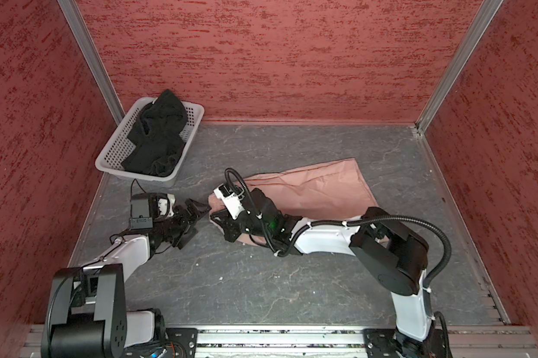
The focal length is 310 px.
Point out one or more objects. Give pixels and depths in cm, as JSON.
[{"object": "black shorts in basket", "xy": [162, 121], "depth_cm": 110.8}, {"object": "white perforated plastic basket", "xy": [193, 112], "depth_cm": 116.3}]
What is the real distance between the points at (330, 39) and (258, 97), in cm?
33.1
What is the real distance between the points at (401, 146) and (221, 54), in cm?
74.0
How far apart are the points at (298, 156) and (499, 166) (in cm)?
59.2
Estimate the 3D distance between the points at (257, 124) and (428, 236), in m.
0.70
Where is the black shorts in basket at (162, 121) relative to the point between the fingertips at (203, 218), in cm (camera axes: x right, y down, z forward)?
-17.8, -30.5, 19.8
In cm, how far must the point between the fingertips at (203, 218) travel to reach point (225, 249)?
11.1
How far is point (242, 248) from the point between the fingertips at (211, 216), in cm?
14.0
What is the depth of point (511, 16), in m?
0.84
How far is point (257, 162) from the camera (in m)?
1.12
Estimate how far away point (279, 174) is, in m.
1.05
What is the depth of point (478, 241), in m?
0.97
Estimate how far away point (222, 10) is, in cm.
90.8
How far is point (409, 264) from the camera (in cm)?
50.3
